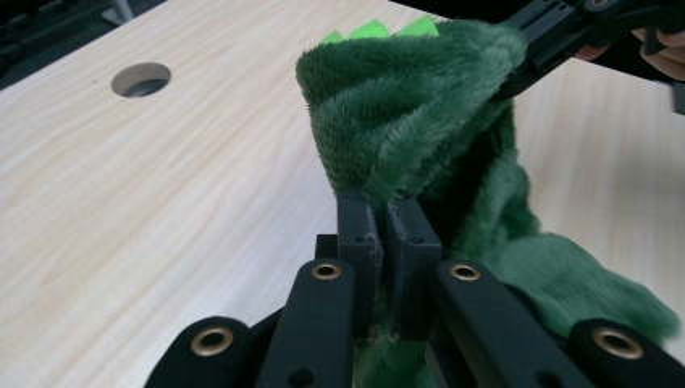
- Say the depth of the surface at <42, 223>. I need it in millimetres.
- about 220 mm
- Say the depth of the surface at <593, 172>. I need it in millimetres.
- about 267 mm
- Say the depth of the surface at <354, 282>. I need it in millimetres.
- about 70 mm
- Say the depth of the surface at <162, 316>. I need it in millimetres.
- about 191 mm
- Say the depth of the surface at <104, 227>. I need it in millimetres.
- about 221 mm
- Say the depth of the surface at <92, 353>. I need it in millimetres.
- about 179 mm
